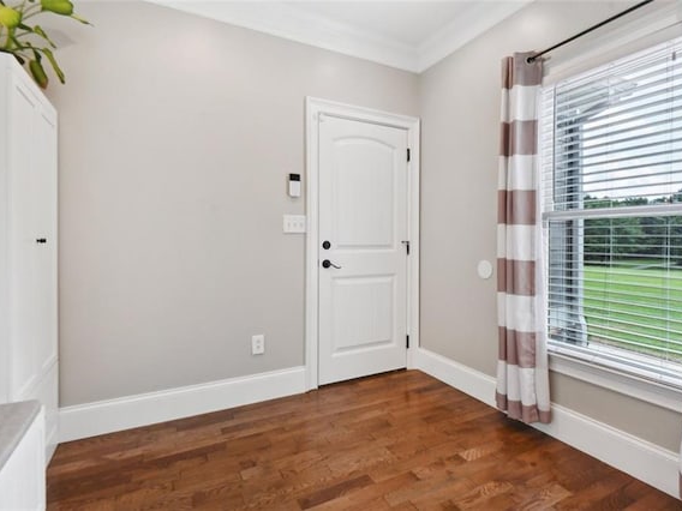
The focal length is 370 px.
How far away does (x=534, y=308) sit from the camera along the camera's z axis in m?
2.03

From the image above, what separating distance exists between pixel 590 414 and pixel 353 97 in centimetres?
253

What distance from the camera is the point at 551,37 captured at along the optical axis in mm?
2043

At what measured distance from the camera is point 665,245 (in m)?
1.63

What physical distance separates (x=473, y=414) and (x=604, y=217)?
4.49ft

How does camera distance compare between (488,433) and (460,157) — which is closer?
(488,433)

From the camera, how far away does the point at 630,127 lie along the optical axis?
1738mm

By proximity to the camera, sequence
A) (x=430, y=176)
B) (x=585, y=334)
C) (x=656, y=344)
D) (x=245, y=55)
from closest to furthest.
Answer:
(x=656, y=344) < (x=585, y=334) < (x=245, y=55) < (x=430, y=176)

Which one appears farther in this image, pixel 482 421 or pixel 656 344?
pixel 482 421

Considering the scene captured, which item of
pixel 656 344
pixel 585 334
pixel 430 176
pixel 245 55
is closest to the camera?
pixel 656 344

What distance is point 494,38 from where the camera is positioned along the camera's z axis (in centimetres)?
241

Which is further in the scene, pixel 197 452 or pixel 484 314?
pixel 484 314

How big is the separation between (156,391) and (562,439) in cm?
233

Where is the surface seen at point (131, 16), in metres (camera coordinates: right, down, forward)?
(-1.21, -1.38, 2.17)

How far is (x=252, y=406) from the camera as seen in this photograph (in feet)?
8.08

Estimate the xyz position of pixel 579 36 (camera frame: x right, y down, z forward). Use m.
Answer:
(1.21, -1.11, 1.85)

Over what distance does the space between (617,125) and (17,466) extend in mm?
2650

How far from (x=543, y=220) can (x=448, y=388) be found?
1380 millimetres

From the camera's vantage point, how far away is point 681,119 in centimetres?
156

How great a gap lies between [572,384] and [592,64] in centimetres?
167

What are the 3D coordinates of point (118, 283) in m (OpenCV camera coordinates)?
(-1.28, 0.16, 2.17)

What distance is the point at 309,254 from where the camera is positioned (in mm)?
2672

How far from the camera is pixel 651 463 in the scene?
1629 millimetres
